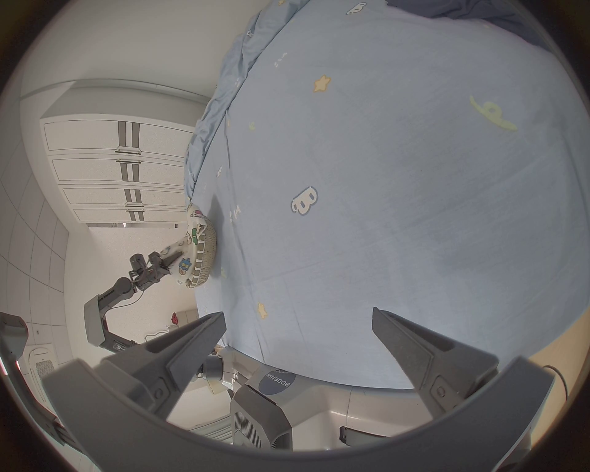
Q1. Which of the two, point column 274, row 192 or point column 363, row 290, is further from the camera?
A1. point column 274, row 192

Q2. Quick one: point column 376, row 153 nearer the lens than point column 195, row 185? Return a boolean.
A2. True

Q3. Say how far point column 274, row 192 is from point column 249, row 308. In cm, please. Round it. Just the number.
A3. 27

